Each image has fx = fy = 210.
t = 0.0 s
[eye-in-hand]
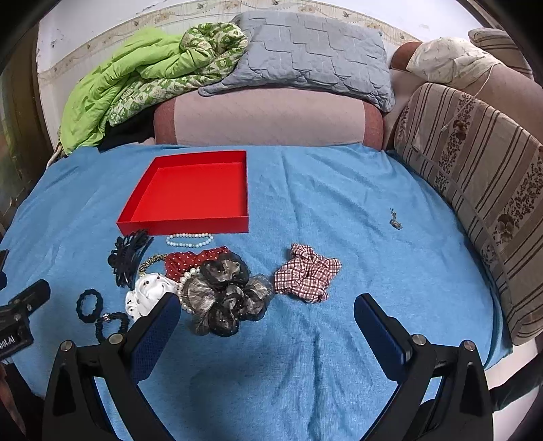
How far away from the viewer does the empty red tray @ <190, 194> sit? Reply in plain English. Seen from the camera, the empty red tray @ <190, 194> lies at a depth of 15.7 in.
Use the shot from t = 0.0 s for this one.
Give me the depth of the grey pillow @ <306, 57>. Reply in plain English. The depth of the grey pillow @ <306, 57> is 18.5 in.
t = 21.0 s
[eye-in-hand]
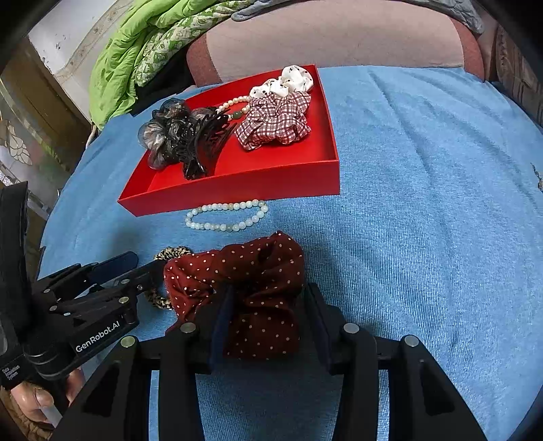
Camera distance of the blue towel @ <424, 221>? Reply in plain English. From where the picture was taken, the blue towel @ <424, 221> is about 4.7 in away.
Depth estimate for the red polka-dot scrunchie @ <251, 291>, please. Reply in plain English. The red polka-dot scrunchie @ <251, 291> lies at roughly 4.4 in from the camera.
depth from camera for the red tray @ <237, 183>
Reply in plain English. The red tray @ <237, 183> lies at roughly 6.1 in from the camera.
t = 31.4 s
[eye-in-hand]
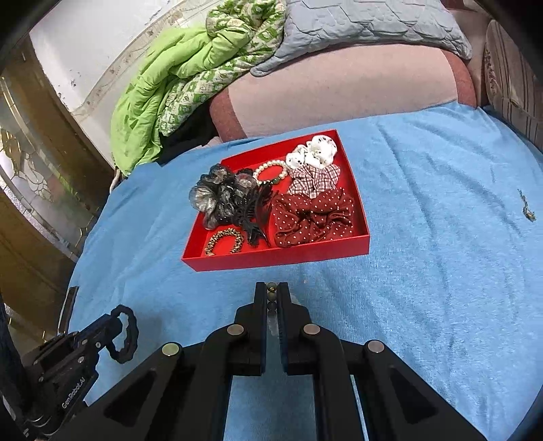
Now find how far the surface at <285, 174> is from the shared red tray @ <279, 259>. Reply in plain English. A straight line from the shared red tray @ <279, 259> to the surface at <285, 174> would be 6.5 in long.
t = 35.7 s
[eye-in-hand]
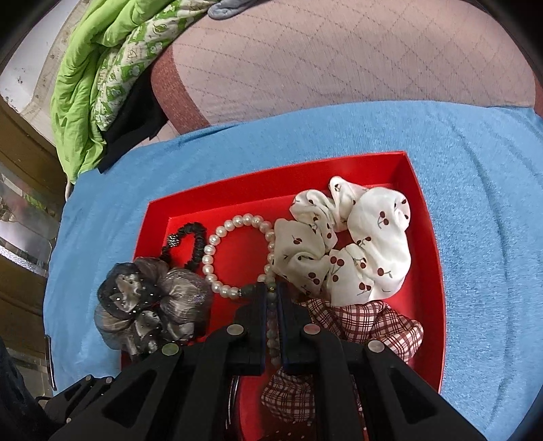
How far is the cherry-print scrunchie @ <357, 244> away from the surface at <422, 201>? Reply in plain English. The vector from the cherry-print scrunchie @ <357, 244> to the surface at <422, 201> has a length of 2.0 in.
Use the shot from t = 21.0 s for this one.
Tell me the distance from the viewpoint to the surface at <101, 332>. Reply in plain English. Judging by eye, the surface at <101, 332> is 2.9 in from the camera.
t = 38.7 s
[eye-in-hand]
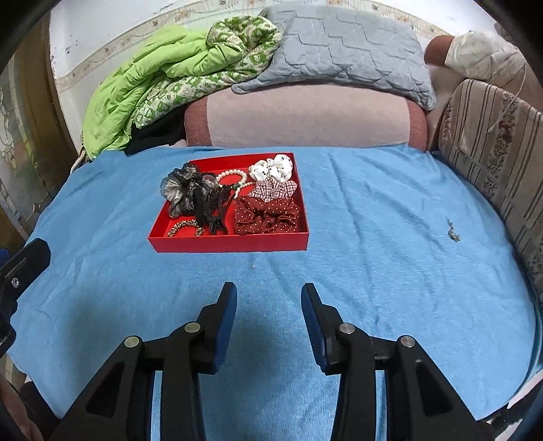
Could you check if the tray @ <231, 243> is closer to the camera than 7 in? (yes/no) no
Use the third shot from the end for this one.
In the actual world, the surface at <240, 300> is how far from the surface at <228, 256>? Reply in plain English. The Euclidean distance from the surface at <240, 300> to the surface at <228, 256> measures 2.1 in.
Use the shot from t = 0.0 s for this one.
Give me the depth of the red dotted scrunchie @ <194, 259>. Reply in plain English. The camera sees the red dotted scrunchie @ <194, 259> at a depth of 10.5 in.
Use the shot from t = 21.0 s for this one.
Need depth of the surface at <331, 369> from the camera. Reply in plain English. Judging by eye, the surface at <331, 369> is 2.4 in from the camera.
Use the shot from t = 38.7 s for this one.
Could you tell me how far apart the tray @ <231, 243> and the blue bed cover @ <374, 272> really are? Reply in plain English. The blue bed cover @ <374, 272> lies at a distance from the tray @ <231, 243> of about 7.8 in.
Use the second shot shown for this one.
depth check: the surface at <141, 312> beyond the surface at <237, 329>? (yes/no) yes
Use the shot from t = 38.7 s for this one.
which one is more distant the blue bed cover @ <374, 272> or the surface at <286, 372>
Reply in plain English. Of the blue bed cover @ <374, 272> and the surface at <286, 372>, the one sitting further away is the blue bed cover @ <374, 272>.
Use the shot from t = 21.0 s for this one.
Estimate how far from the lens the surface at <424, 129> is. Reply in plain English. The surface at <424, 129> sits 6.1 in from the camera.
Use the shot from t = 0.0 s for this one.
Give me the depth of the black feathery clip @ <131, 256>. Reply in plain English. The black feathery clip @ <131, 256> has a depth from the camera of 10.1 in.
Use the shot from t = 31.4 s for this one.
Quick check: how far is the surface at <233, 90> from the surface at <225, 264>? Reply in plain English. Straight-line distance, the surface at <233, 90> to the surface at <225, 264>: 18.5 in.
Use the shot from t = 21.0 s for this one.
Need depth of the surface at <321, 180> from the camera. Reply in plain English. The depth of the surface at <321, 180> is 5.6 in.
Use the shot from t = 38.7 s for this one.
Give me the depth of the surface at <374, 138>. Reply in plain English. The camera sees the surface at <374, 138> at a depth of 20.6 in.
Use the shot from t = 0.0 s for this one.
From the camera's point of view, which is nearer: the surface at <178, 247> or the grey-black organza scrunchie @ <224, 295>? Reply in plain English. Comparing how far the surface at <178, 247> and the grey-black organza scrunchie @ <224, 295> are from the camera, the nearer is the grey-black organza scrunchie @ <224, 295>.
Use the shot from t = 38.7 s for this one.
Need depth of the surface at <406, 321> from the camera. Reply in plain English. Judging by eye, the surface at <406, 321> is 7.8 in from the camera.
